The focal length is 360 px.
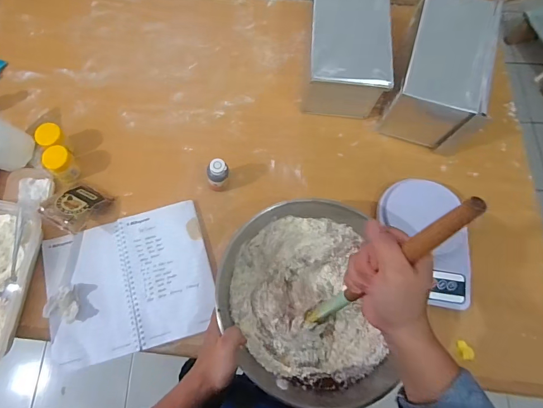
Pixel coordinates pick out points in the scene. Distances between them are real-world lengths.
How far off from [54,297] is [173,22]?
579 mm

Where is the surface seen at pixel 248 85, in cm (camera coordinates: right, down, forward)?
(-4.9, -23.7, 70.6)

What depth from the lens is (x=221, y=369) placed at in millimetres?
455

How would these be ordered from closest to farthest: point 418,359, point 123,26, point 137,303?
point 418,359 → point 137,303 → point 123,26

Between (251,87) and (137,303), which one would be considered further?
(251,87)

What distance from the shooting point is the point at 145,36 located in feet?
2.304

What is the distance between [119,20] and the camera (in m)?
0.710

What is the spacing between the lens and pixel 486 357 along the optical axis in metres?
0.642

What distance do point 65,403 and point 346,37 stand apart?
52.10 inches

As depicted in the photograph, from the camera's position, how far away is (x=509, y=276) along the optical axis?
64.6 centimetres

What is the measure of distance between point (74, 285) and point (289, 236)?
35.5cm

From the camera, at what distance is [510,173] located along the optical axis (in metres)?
0.691

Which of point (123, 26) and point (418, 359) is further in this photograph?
point (123, 26)

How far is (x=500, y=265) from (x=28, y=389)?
134.3 centimetres

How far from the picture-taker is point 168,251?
59.1cm

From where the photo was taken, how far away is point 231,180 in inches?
25.46

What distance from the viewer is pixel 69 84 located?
667 mm

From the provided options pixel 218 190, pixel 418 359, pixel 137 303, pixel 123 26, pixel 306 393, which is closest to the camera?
pixel 418 359

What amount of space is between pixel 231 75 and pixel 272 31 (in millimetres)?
139

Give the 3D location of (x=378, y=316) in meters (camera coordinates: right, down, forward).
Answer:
(0.093, 0.099, 0.357)

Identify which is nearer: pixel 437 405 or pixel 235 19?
pixel 437 405

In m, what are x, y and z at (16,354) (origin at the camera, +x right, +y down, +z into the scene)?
(-0.854, 0.499, 1.136)

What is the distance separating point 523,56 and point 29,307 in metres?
2.026
